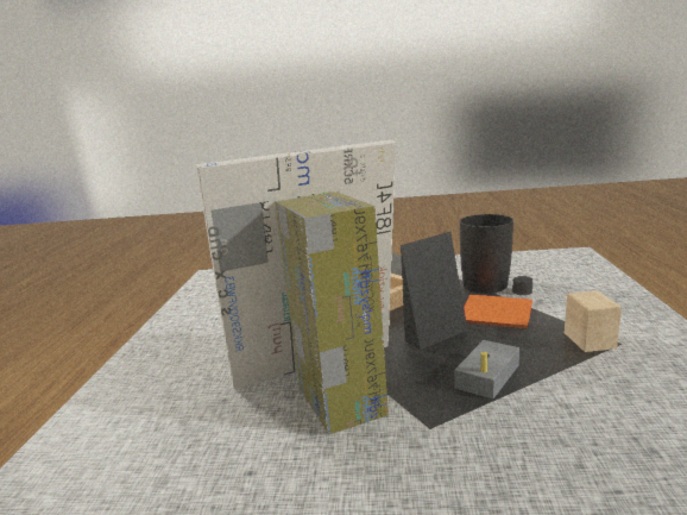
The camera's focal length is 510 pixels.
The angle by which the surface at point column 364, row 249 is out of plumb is 0°.
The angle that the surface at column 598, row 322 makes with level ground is 90°.
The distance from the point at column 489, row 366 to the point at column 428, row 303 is 10 centimeters.
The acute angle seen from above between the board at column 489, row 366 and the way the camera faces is 38°.
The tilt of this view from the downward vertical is 72°.
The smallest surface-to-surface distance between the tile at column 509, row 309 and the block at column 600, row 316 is 4 centimeters.
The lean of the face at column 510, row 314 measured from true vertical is 90°.
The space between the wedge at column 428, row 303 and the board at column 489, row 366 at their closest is 5 centimeters.
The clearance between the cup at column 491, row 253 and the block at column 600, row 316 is 12 centimeters.
